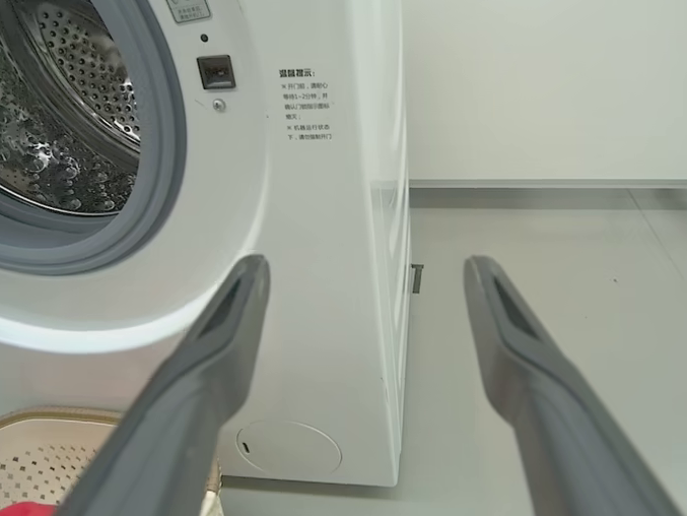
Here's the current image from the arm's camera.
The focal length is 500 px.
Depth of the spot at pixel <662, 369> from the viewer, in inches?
25.8 inches.
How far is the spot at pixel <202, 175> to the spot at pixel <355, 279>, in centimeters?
13.7 centimeters.
